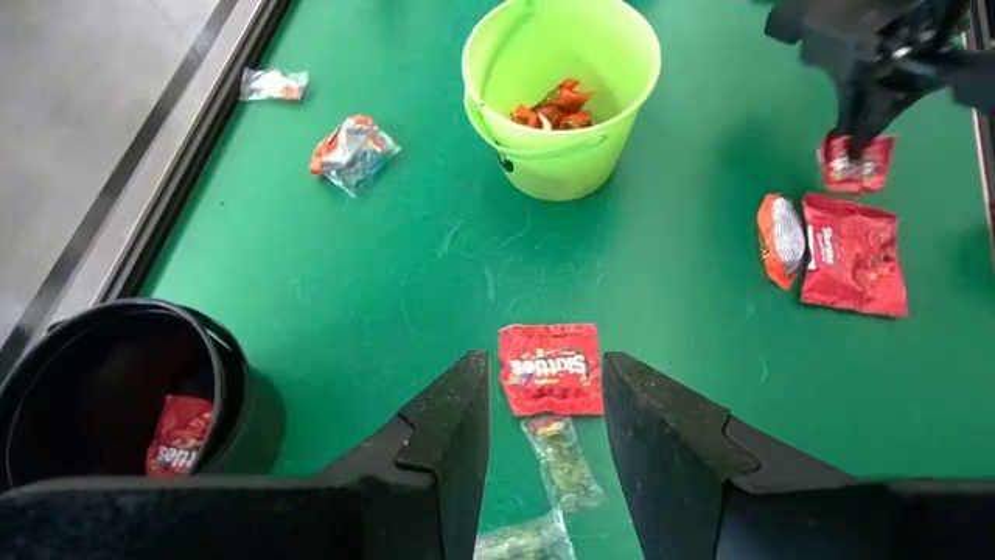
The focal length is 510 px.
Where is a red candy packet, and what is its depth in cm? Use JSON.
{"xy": [551, 358], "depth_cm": 39.4}
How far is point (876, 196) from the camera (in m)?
0.430
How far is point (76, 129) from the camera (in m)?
1.691
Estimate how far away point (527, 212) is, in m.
0.456
